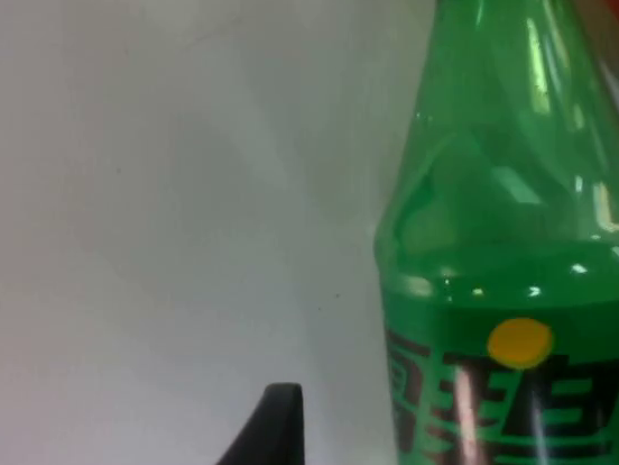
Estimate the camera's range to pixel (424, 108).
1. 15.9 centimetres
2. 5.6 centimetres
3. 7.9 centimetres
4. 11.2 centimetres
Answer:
1. 15.9 centimetres
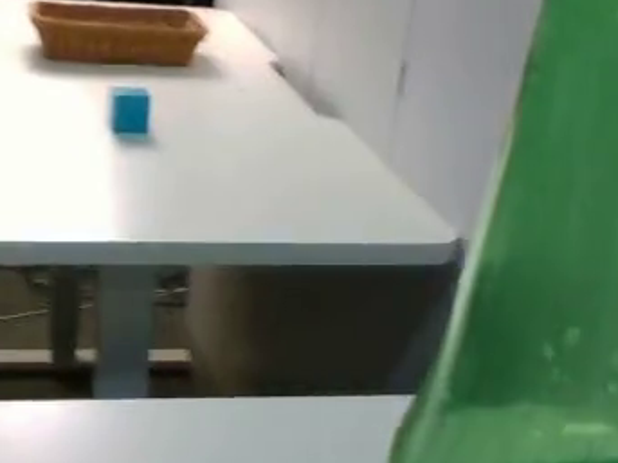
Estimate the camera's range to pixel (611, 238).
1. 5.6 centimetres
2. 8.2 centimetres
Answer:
2. 8.2 centimetres
